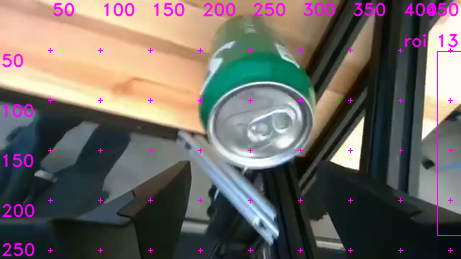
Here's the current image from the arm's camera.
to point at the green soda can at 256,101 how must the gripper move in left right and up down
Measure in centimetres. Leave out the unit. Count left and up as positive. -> (+0.1, +2.9)
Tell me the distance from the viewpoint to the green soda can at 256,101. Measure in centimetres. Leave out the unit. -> 11.1
